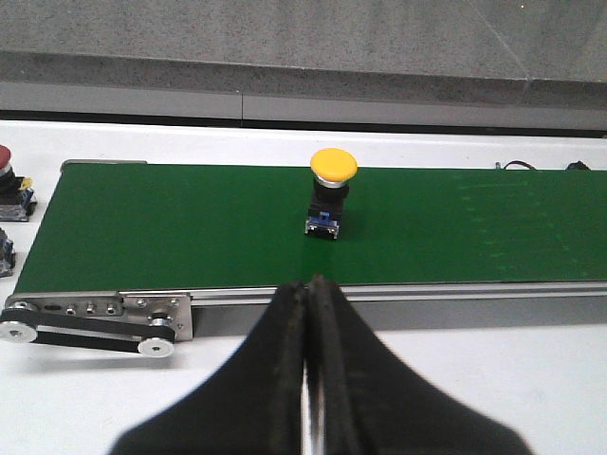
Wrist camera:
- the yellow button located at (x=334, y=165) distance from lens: 36.3 centimetres
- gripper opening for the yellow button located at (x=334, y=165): 3.6 centimetres
